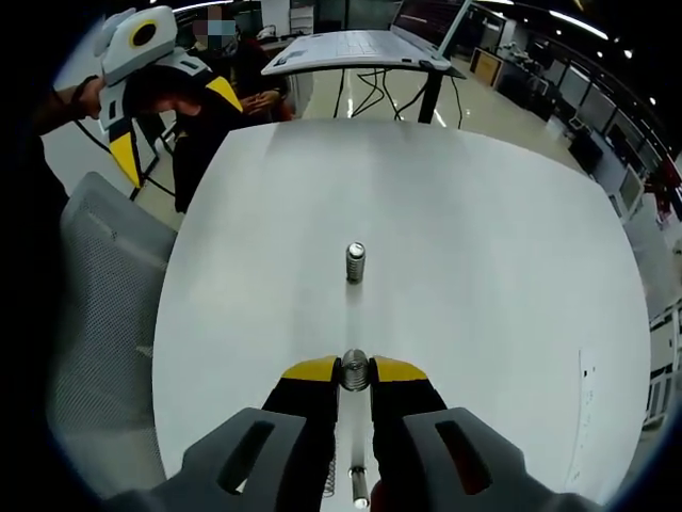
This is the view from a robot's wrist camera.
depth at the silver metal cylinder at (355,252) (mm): 172
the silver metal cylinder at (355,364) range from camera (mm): 110
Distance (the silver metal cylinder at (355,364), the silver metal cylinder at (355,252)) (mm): 87
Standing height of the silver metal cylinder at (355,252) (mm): 58
